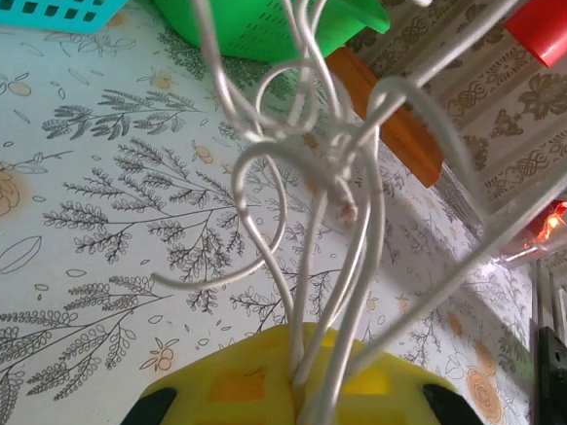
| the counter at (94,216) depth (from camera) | 0.172 meters |
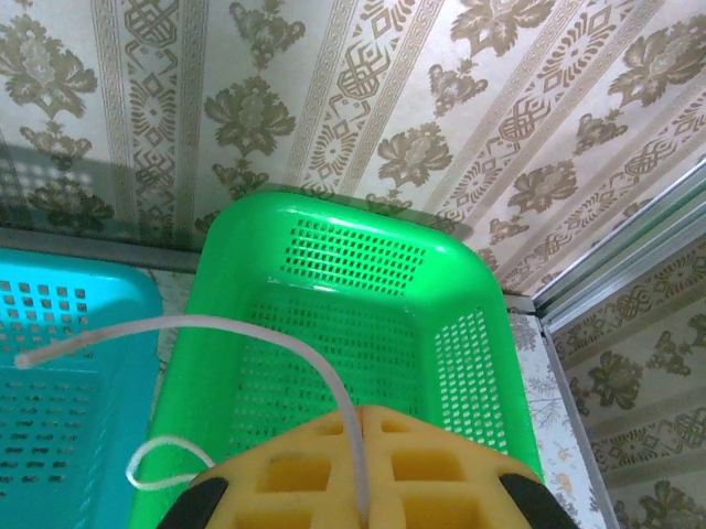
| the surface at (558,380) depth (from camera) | 0.521 meters |
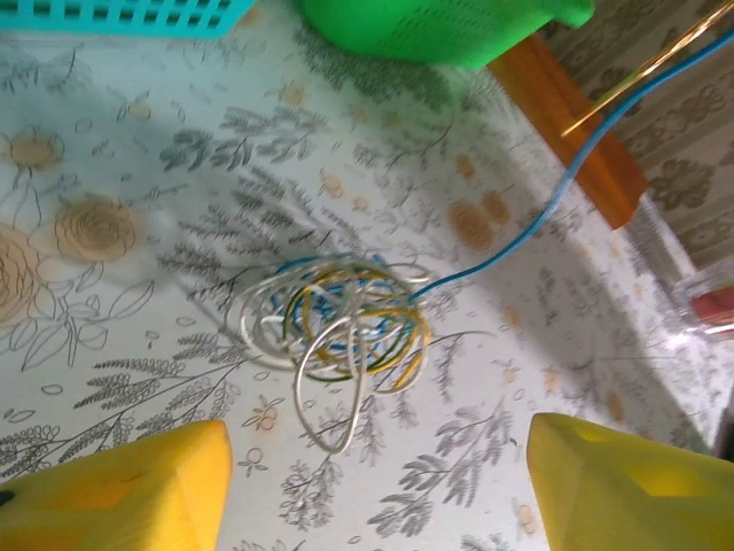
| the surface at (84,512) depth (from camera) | 0.060 meters |
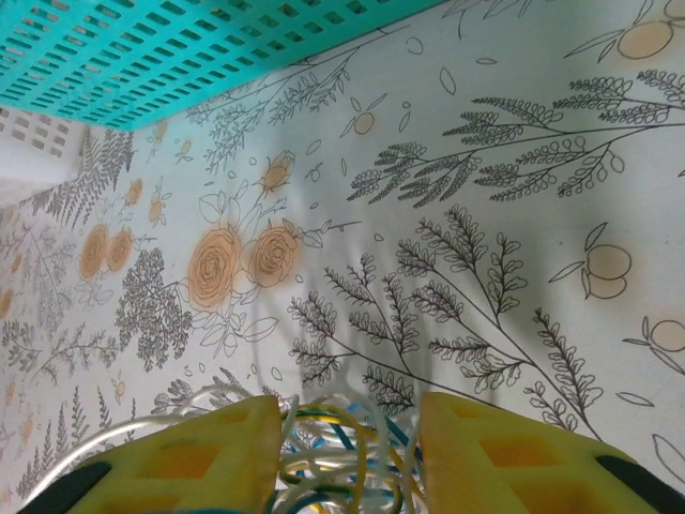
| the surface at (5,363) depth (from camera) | 0.347 meters |
